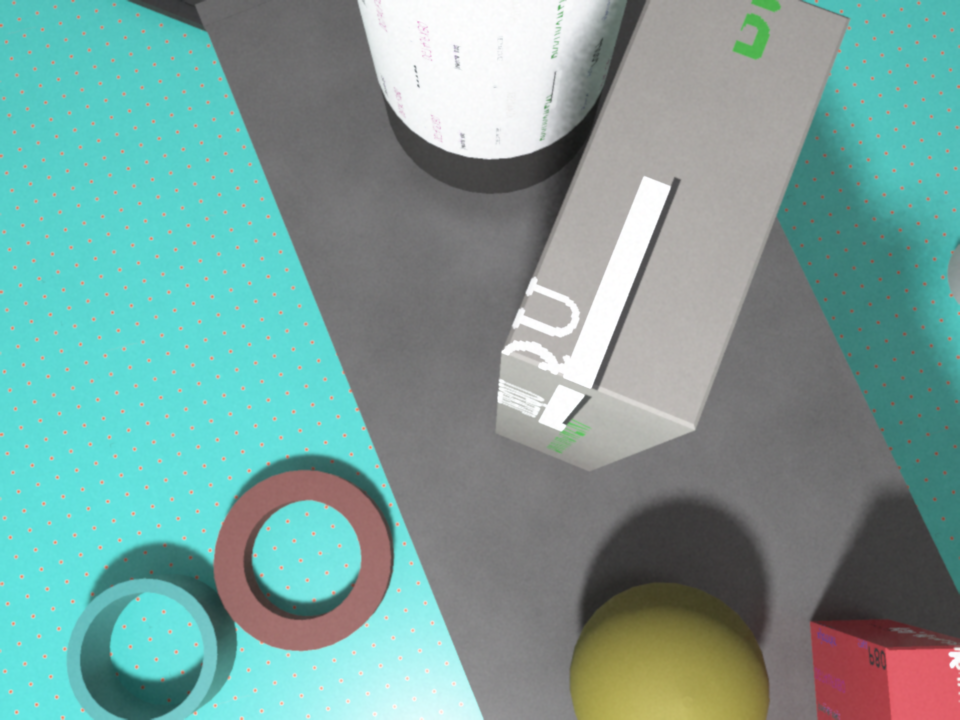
what is distance of the box seen at (x=663, y=226) to the camera
18.7 cm.
From the viewpoint of this shot, is the ball seen at (x=668, y=659) under 20 cm away?
No.
Find the depth of the spot at pixel (x=479, y=411).
37.9 cm.
